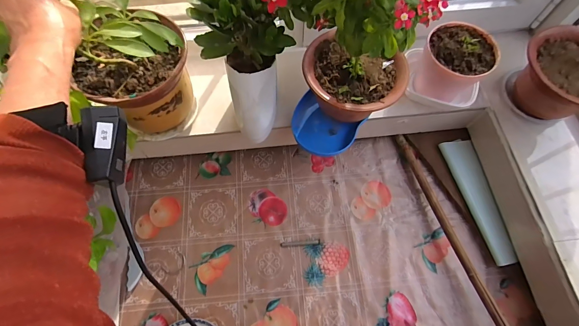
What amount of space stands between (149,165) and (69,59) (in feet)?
1.585

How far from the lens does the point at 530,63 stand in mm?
565

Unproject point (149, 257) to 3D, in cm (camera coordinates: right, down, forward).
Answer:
(-30.6, 20.7, 65.0)

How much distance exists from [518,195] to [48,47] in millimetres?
787

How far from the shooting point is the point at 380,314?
23.94 inches

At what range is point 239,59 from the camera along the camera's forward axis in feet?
1.726

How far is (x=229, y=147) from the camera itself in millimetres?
754

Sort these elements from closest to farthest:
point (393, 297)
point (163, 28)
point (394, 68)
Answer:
point (163, 28), point (394, 68), point (393, 297)

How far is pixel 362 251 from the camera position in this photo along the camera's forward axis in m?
0.659

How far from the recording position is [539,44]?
22.57 inches

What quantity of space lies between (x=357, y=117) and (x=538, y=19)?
535 mm

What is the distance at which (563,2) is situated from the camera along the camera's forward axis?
67.2 cm

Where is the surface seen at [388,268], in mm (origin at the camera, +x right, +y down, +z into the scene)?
(213, 228, 643)

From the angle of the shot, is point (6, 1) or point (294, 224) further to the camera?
point (294, 224)

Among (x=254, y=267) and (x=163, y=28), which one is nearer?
(x=163, y=28)

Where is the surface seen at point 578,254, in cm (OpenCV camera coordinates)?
(52.5, 16.6, 54.1)

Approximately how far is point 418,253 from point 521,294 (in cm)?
21.0

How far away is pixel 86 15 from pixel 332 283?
0.605m

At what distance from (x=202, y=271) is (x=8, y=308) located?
0.494 m

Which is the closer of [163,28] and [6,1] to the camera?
[6,1]

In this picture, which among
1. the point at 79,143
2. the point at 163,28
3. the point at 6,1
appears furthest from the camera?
the point at 163,28

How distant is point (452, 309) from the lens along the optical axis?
2.024 ft

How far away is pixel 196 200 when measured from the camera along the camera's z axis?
70.4 centimetres
